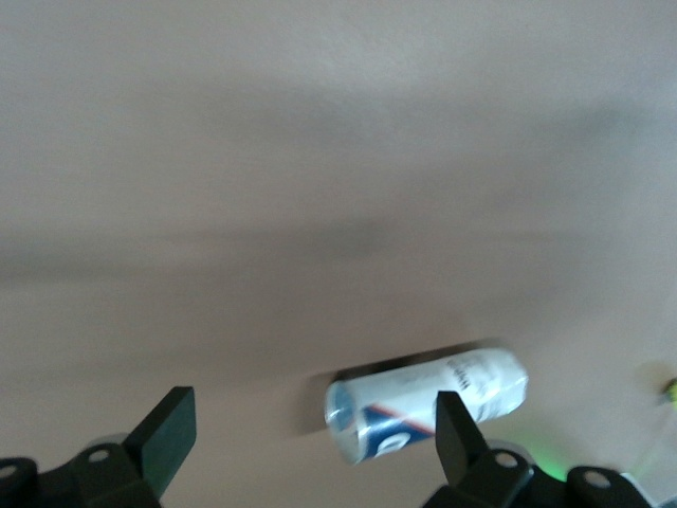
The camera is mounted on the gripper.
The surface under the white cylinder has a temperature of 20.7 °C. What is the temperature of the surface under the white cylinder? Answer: 20.7 °C
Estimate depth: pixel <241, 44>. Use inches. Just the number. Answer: 10.4
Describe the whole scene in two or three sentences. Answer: A mostly white cylinder with blue and red markings lies on its side on a pale, greyish surface with soft shadows. Two black gripper fingers reach in from the bottom edge, and there is a green glow near the right one. A small yellow-green thing is partly visible at the right edge.
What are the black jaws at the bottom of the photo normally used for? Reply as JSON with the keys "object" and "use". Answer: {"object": "black gripper jaws", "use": "grasping and holding objects"}
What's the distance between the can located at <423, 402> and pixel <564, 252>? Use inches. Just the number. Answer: 10.4
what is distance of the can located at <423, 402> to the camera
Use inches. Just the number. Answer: 15.1
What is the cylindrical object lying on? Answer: A plain, pale greyish surface
